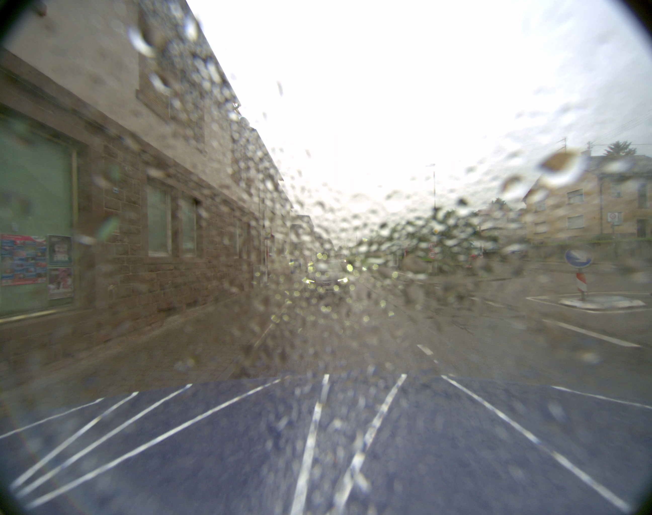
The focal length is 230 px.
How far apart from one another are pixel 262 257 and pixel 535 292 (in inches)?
478

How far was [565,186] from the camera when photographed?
25453mm

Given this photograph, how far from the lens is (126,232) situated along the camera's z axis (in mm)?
4046

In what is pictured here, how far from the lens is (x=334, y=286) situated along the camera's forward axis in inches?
334

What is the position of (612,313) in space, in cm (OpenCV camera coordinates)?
(717, 134, 575)

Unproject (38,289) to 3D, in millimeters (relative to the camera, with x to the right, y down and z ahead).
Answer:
(-3730, 377, 2954)

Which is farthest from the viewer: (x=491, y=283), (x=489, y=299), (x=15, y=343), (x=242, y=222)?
(x=491, y=283)

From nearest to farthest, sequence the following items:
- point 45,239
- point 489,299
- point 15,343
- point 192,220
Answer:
point 15,343
point 45,239
point 192,220
point 489,299

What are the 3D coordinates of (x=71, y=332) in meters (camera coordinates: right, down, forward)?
(-3.48, 0.98, 3.11)

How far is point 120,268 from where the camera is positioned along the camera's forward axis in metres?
3.88

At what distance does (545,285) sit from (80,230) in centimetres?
1485

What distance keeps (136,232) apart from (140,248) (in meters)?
0.29

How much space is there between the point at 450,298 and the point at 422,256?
7.02 m

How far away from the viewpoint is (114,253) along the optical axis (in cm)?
383

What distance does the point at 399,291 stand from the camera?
10.4 metres

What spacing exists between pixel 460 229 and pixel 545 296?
32.0 feet

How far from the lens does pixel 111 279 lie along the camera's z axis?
3.71 m

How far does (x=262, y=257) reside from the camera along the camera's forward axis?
12.4 m

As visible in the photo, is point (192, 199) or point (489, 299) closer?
point (192, 199)

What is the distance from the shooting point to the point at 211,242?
23.1 feet

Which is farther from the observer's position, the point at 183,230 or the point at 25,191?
the point at 183,230

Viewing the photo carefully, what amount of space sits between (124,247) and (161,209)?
1.58m

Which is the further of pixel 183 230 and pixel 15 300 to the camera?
pixel 183 230
